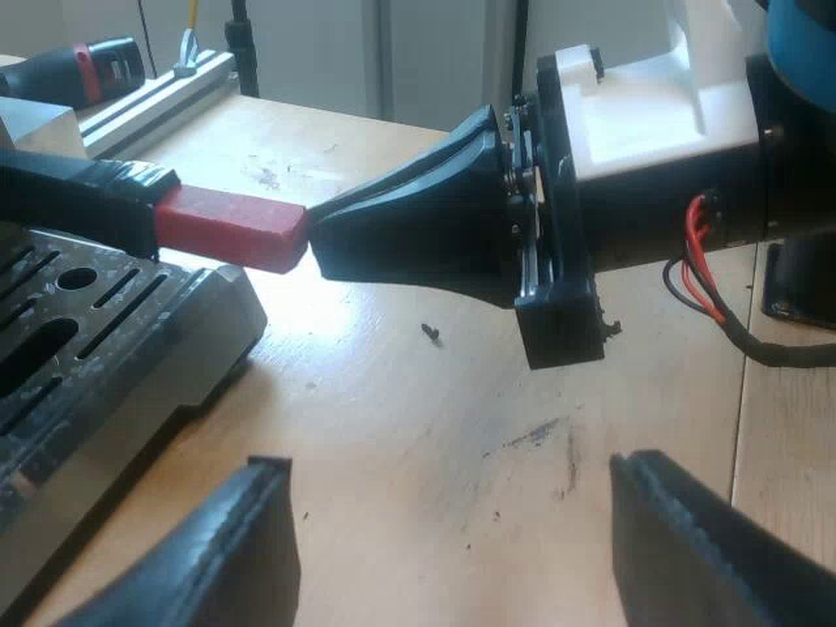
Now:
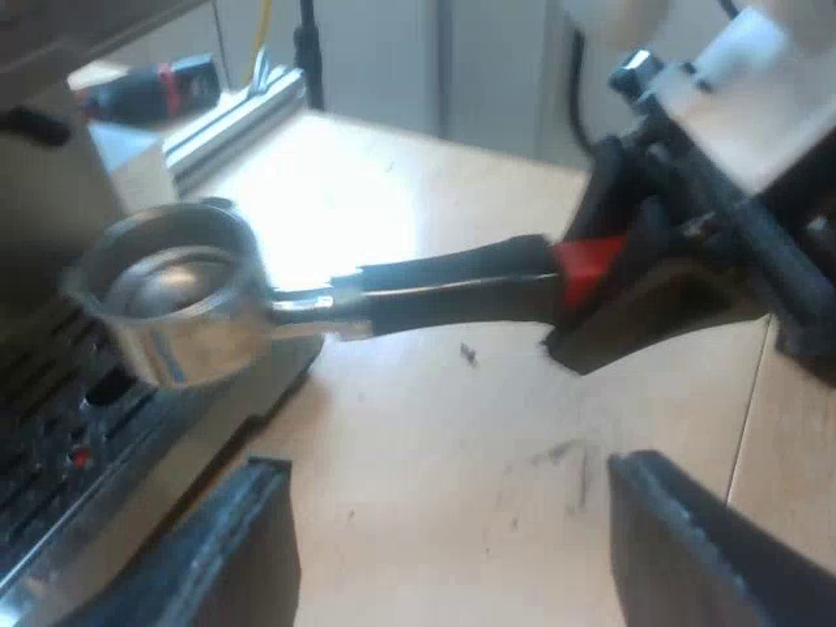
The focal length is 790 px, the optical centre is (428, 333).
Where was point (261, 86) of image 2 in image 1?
[189, 64]
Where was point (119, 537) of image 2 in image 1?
[17, 552]
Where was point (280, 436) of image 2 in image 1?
[220, 431]
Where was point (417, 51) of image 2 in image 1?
[355, 55]
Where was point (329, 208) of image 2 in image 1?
[268, 189]
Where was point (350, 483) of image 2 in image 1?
[303, 480]
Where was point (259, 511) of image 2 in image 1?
on the gripper
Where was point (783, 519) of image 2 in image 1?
[797, 491]
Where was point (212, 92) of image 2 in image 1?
[135, 78]
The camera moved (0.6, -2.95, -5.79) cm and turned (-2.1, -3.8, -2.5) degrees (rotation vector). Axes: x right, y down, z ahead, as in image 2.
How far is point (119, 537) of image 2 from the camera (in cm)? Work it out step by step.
Match in image 1: (17, 552)
Lens distortion: small
Without the rotation = (17, 552) rotated by (2.1, 3.8, 2.5) degrees = (77, 499)
Disparity in x = 77 - 119 = -42 px
Pixels from centre = 77 - 428 = -351 px
Depth = (focal length · move right - pixels from centre · move ahead) / disparity = (790 · 0.6 - (-351) · (-5.79)) / (-42) = (474 - 2032.29) / (-42) = -1558.29 / (-42) = 37.1 cm
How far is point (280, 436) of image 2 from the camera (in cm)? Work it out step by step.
Match in image 1: (220, 431)
Lens distortion: small
Without the rotation = (220, 431) rotated by (2.1, 3.8, 2.5) degrees = (272, 393)
Disparity in y = 393 - 436 = -43 px
Pixels from centre = 393 - 333 = 60 px
Depth = (focal length · move down - pixels from centre · move ahead) / disparity = (790 · (-2.95) - 60 · (-5.79)) / (-43) = (-2330.5 - (-347.4)) / (-43) = -1983.1 / (-43) = 46.1 cm
